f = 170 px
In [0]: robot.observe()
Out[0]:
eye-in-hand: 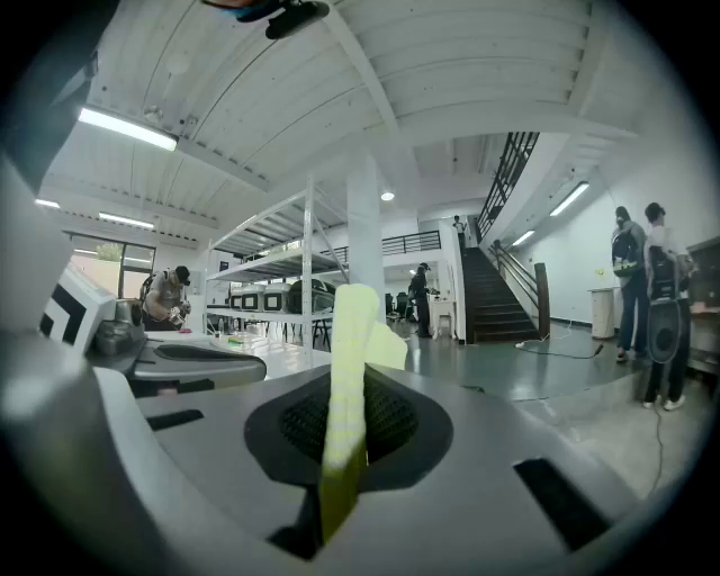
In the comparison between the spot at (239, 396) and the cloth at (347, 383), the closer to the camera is the spot at (239, 396).
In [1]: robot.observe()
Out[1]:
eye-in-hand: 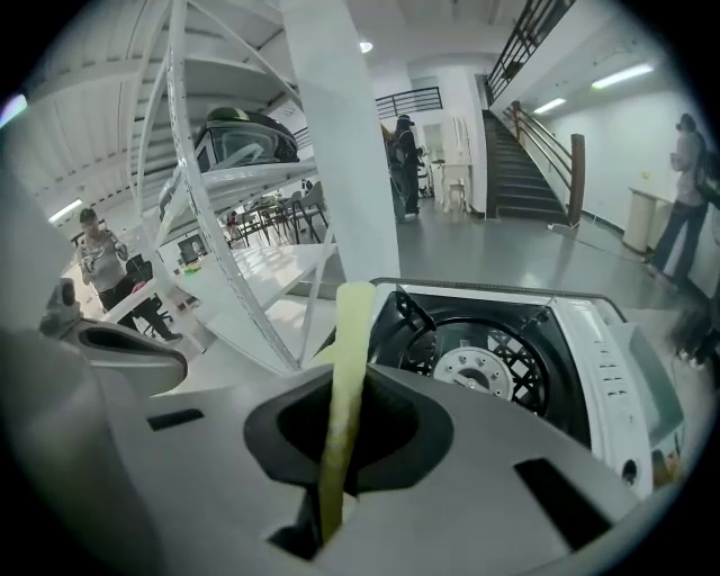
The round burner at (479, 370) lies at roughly 0.4 feet from the camera.
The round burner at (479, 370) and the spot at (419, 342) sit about 0.2 feet from each other.
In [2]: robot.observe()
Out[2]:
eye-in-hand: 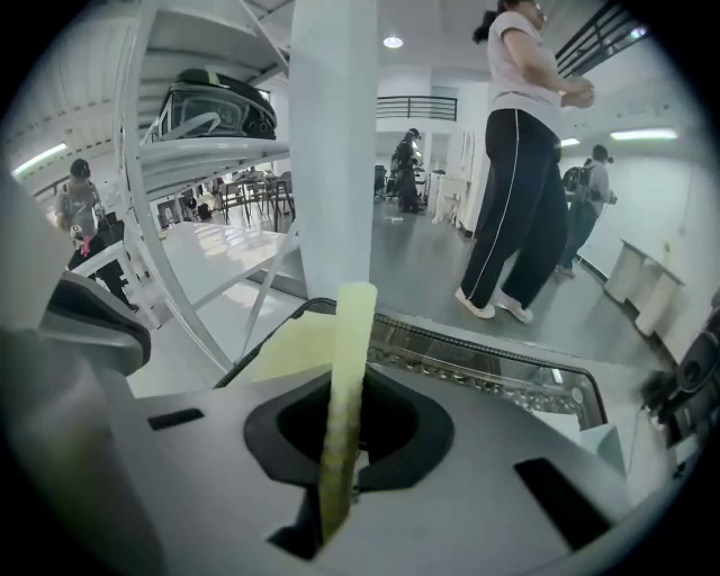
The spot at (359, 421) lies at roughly 0.3 feet from the camera.
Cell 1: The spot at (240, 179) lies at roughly 1.6 feet from the camera.
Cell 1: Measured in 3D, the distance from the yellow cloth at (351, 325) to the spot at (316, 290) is 2.1 feet.
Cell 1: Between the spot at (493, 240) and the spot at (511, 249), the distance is 0.8 feet.
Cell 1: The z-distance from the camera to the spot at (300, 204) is 6.4 feet.
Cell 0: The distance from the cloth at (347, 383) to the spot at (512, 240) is 18.7 feet.
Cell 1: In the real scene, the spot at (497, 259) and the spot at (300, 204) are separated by 7.3 feet, point to point.
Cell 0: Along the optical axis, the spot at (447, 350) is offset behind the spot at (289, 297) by 4.2 feet.
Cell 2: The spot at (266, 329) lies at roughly 2.9 feet from the camera.
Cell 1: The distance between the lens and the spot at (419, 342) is 0.5 feet.
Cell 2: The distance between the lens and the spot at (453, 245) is 6.2 feet.
